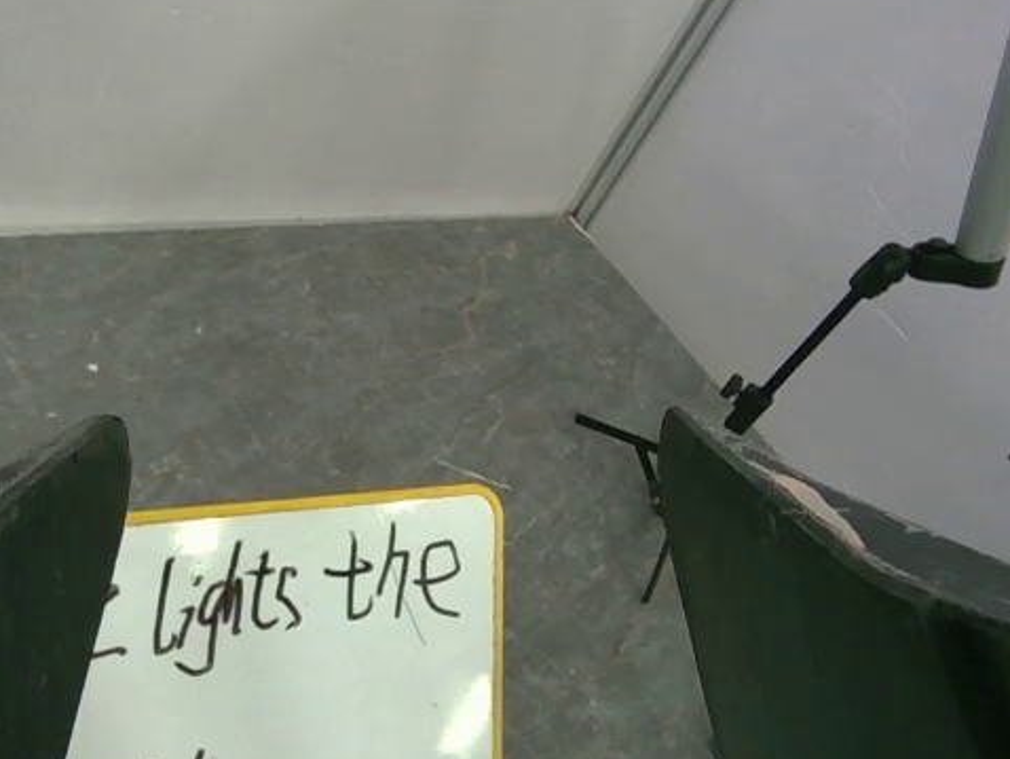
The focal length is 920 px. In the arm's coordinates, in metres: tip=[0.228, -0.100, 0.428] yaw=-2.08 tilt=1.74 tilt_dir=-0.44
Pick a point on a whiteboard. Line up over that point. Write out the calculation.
Whiteboard: pixel (296, 690)
Going straight down, the gripper lands: below the picture
Error right in the picture ≈ 0.066 m
Error up in the picture ≈ 0.124 m
Picture right, in the arm's axes = (cos(yaw), sin(yaw)) = (cos(-2.08), sin(-2.08)) = (-0.487, -0.873)
Picture up, in the arm's axes = (-sin(yaw), cos(yaw)) = (0.873, -0.487)
Move = error right * picture right + error up * picture up = 0.066 * (-0.487, -0.873) + 0.124 * (0.873, -0.487) = (0.076, -0.118) m
New position = tip + move = (0.228, -0.100) + (0.076, -0.118) = (0.304, -0.218) m
Distance to move = sqrt(0.076^2 + (-0.118)^2) = 0.140 m
Lined up already (within 0.02 m)? 0.140 >= 0.02, so no
